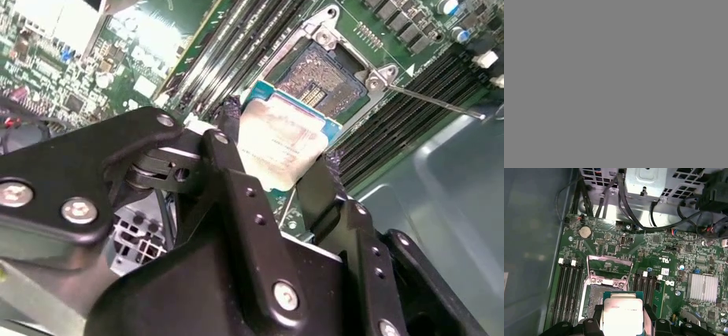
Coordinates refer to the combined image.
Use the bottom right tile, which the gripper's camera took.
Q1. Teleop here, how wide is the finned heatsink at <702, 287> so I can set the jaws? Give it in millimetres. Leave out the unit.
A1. 47

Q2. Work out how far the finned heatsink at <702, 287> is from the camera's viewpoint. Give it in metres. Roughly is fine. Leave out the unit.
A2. 0.22

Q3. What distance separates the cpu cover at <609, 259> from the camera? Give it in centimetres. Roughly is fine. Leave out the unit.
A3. 24

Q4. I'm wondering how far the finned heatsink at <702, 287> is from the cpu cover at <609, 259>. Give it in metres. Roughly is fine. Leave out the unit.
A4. 0.16

